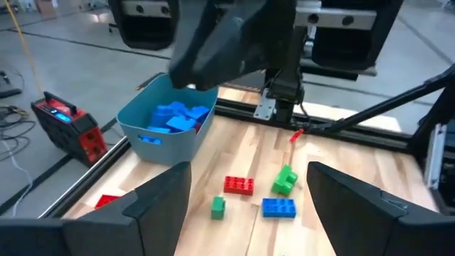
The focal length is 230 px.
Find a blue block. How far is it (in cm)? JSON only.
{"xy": [279, 207], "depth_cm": 45.4}
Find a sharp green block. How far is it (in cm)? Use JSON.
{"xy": [218, 205], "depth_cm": 44.3}
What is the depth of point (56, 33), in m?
3.853
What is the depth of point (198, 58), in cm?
9.9
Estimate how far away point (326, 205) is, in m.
0.089
